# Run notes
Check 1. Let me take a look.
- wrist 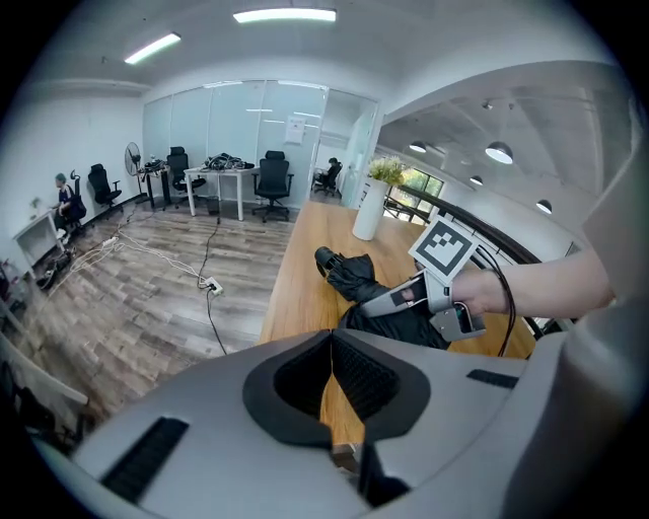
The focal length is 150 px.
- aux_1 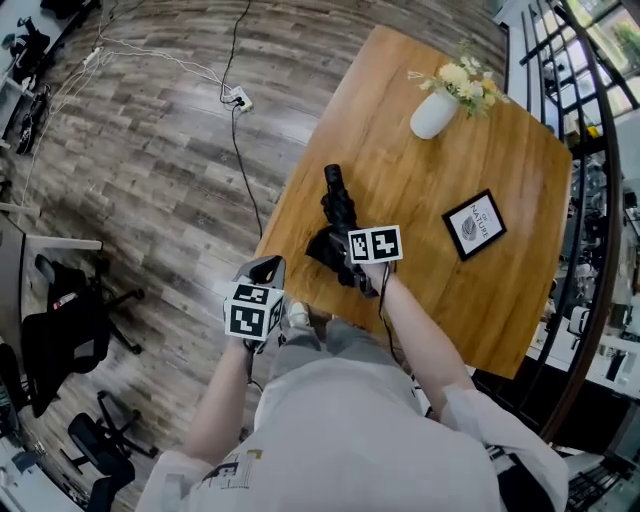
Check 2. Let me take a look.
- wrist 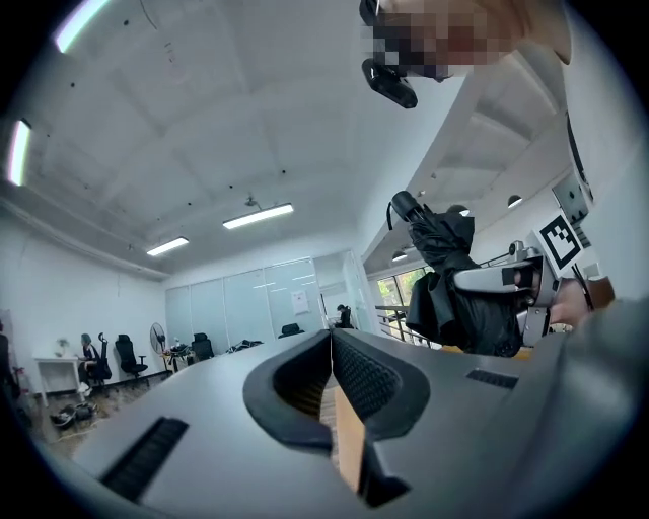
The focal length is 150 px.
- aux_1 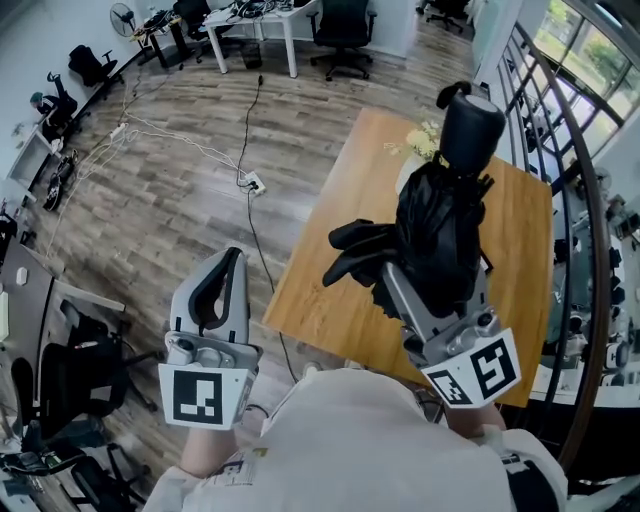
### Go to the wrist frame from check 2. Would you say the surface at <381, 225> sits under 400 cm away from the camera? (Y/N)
Y.

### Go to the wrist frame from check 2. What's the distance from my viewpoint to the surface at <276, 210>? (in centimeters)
The surface at <276, 210> sits about 228.3 cm away.

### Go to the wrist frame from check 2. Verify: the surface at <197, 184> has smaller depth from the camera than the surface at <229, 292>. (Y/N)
Y.

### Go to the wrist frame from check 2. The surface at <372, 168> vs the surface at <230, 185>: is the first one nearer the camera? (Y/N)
Y.

